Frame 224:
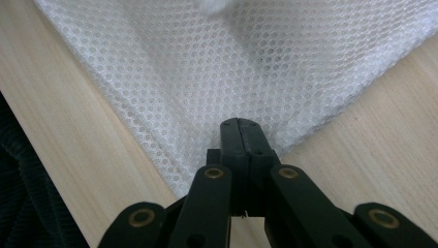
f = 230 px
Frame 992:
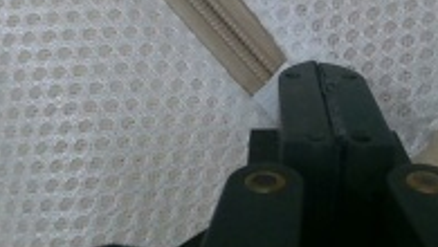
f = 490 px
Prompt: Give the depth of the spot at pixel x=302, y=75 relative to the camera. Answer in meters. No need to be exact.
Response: It's about 0.09 m away.

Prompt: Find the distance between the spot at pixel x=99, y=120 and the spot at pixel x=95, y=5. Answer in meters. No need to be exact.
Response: Roughly 0.03 m in a straight line.

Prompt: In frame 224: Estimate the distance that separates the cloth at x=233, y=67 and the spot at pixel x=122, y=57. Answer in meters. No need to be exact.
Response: 0.05 m or so.

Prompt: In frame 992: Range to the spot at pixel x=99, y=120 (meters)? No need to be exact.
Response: 0.12 m.

